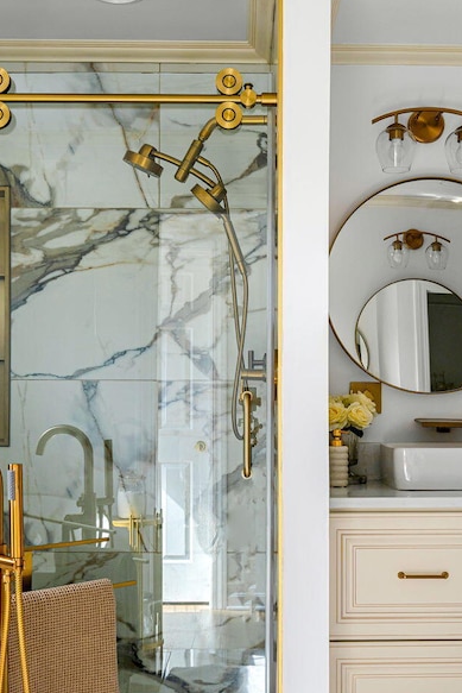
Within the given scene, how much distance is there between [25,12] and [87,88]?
2.29 ft

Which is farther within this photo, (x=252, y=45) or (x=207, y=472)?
(x=252, y=45)

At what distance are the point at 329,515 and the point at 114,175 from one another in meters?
1.11

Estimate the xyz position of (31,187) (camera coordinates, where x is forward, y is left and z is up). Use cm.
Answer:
(261, 53, 42)

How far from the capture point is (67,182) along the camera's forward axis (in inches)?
102

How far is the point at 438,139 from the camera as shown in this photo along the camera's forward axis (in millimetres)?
3505

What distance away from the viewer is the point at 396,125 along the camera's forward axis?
3362 millimetres

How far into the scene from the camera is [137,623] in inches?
99.7

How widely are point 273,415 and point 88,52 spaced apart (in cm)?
159

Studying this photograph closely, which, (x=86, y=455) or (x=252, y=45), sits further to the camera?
(x=252, y=45)

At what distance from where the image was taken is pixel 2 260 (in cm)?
258

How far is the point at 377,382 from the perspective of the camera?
136 inches

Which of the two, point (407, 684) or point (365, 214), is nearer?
point (407, 684)

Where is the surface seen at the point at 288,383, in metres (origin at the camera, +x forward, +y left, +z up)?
(2.52, -0.15, -0.10)

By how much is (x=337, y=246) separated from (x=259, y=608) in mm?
1433

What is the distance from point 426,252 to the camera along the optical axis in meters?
3.46

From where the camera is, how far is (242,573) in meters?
2.55

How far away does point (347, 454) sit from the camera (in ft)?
10.2

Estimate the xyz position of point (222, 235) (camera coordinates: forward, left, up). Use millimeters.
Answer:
(2602, 22, 294)

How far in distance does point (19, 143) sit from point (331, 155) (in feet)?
4.20

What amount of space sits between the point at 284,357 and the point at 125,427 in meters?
0.47
